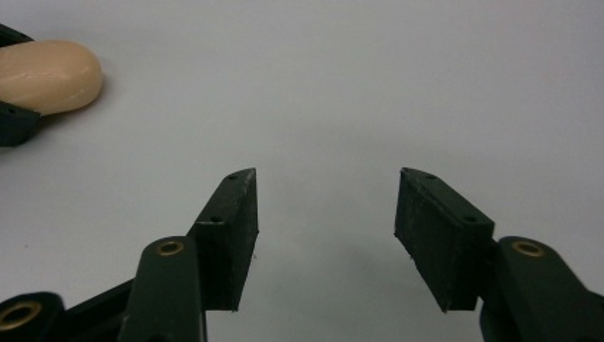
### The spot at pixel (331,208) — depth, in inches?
Depth: 5.4 inches.

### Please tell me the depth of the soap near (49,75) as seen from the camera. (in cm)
16.1 centimeters or so.

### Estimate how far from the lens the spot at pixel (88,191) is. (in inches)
Estimated at 5.6 inches.

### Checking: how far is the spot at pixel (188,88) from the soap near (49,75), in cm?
Looks like 6.8 centimeters.

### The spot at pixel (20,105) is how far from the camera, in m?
That's 0.155 meters.

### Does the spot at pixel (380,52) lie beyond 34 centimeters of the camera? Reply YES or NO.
NO

